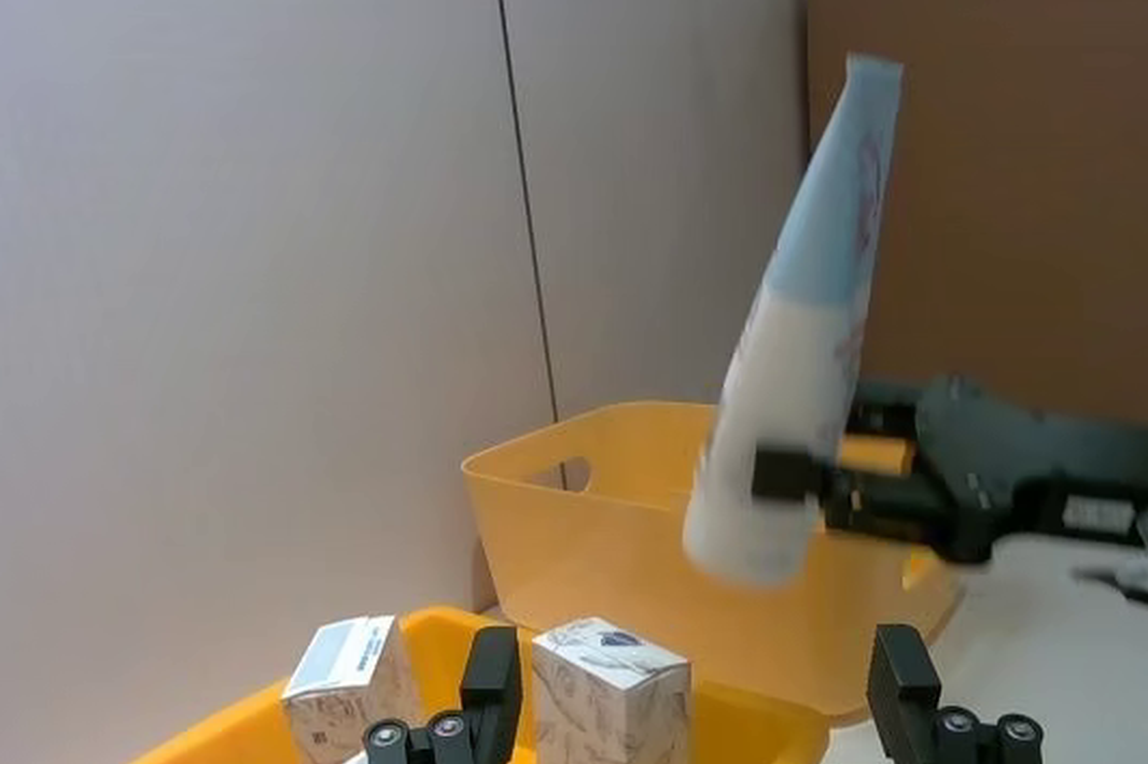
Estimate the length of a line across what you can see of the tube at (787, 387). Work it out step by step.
Actual size ~ 17.1 cm
Opposite edges: (732, 579), (882, 60)
Apparent size = sqrt((882 - 732)**2 + (579 - 60)**2) = 540 px
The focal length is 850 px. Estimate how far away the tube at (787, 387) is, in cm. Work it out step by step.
Distance = focal length * actual size / apparent size = 850 * 17.1 / 540 = 26.9 cm
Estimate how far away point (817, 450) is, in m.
0.28
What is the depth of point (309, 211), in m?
0.47
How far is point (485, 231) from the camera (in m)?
0.58
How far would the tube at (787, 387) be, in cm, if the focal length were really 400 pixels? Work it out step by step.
Distance = focal length * actual size / apparent size = 400 * 17.1 / 540 = 12.7 cm
